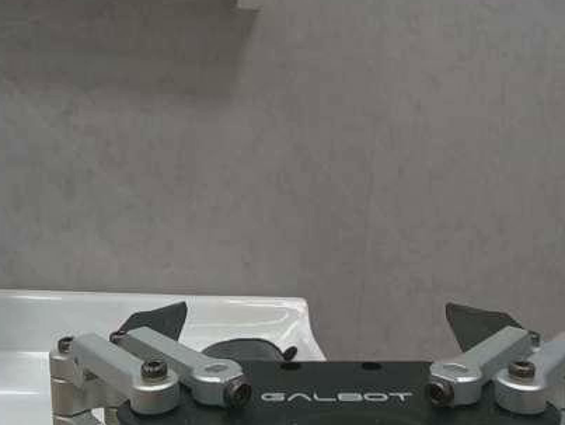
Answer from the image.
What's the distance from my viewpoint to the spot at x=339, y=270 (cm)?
73 centimetres
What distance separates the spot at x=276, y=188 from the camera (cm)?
70 centimetres
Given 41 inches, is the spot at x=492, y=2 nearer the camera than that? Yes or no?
yes
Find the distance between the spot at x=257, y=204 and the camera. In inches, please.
28 inches
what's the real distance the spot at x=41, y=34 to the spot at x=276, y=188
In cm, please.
34 centimetres
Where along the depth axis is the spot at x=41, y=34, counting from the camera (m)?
0.63 metres
